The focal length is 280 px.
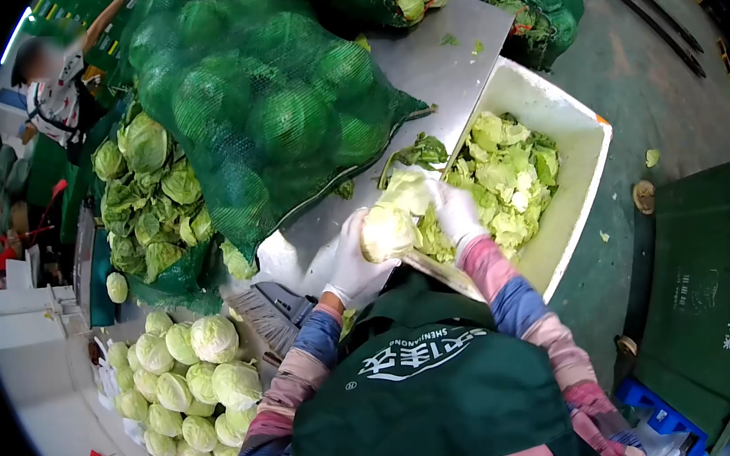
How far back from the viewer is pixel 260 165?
1.349 ft

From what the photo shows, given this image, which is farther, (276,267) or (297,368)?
(276,267)

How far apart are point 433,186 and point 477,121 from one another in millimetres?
552

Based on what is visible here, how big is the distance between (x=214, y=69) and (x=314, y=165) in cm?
24.3

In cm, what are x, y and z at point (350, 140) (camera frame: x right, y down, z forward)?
(-2.7, -15.1, 46.4)

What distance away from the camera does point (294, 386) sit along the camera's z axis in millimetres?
335

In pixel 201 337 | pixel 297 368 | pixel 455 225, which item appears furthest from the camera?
pixel 201 337

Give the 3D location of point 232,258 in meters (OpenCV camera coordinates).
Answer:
(-0.339, 0.078, 0.644)

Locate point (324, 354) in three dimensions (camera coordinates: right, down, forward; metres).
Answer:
(-0.063, 0.189, 0.381)

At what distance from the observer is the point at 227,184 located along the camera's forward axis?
401 mm

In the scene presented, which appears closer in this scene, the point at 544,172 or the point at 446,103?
the point at 446,103

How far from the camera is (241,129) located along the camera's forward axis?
35.7cm

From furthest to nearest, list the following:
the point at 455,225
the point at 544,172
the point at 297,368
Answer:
the point at 544,172 > the point at 455,225 > the point at 297,368

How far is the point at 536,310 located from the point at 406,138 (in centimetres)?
42.6

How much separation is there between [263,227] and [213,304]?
36.7cm

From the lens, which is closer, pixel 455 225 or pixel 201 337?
pixel 455 225

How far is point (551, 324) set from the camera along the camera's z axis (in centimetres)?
28.2

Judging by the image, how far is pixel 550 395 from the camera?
176 mm

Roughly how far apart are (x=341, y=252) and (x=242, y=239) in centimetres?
18.7

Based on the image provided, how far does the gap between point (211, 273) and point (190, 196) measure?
0.694 feet

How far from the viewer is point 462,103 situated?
551 mm

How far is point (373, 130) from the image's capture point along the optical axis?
0.476 metres

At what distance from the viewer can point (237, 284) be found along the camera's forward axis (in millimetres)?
646
